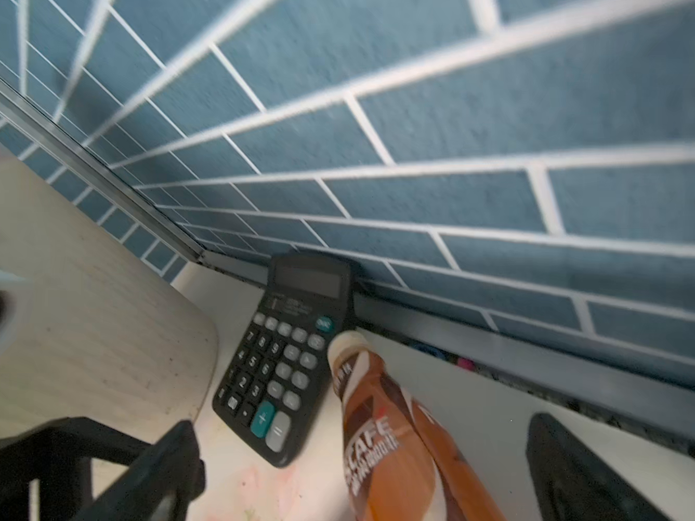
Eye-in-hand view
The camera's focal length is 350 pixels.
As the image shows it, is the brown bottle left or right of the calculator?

right

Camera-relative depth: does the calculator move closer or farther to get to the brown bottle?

closer

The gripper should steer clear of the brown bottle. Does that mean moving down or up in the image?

up

